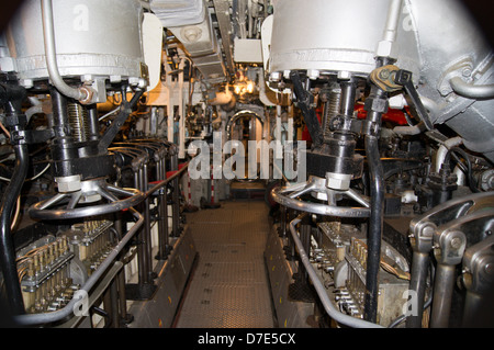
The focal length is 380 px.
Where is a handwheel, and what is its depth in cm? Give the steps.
Pixel: (87, 196)
Edge pixels: (29, 211), (144, 193)
Apparent span = sqrt((144 - 29)**2 + (211 - 193)**2) = 116 px
Physical span ~ 45.1 cm
Distance = focal length * physical span / apparent span = 380 * 45.1 / 116 = 147.7 cm
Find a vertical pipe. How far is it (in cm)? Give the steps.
Pixel: (375, 207)
Edge pixels: (371, 319), (378, 63)
Apparent span = sqrt((378 - 371)**2 + (319 - 63)**2) = 256 px
Physical span ~ 85.8 cm
Distance = focal length * physical span / apparent span = 380 * 85.8 / 256 = 127.4 cm
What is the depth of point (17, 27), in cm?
132.1
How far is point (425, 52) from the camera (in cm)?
131.7
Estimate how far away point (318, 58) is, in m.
1.270
